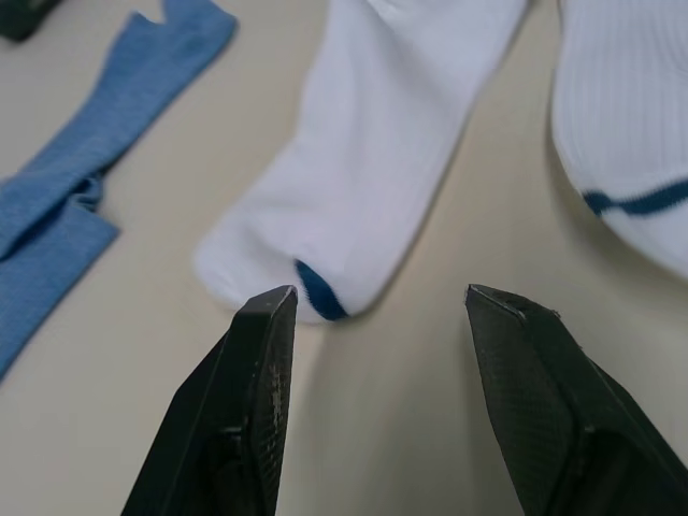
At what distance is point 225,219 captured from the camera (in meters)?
0.185

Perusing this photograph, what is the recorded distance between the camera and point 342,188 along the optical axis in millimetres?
165

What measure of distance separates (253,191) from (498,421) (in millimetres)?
139

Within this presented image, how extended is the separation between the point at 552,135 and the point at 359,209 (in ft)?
0.228

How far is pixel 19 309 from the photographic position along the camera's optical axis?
0.216 meters

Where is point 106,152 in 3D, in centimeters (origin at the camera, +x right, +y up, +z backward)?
(-14.2, 6.3, -25.6)

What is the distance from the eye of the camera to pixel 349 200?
0.160 m

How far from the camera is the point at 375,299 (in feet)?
0.452

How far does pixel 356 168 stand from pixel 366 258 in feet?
0.136

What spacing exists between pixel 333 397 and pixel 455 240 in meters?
0.062

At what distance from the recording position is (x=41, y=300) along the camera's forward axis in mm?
213

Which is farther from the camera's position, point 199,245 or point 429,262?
point 199,245

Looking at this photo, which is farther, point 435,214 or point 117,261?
point 117,261

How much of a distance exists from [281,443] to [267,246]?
99 mm

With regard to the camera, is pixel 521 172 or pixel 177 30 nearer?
pixel 521 172

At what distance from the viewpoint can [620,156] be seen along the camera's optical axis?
0.127 m

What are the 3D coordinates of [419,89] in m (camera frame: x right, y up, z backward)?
(0.032, 0.068, -0.175)

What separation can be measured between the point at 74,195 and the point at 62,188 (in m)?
0.016

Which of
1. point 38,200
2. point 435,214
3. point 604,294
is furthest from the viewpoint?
point 38,200

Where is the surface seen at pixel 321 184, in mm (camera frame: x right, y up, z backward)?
(-8, 29, -170)

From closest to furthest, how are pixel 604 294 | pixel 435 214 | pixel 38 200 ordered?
pixel 604 294 → pixel 435 214 → pixel 38 200

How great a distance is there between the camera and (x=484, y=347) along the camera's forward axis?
9.0 centimetres

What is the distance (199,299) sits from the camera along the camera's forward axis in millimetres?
169
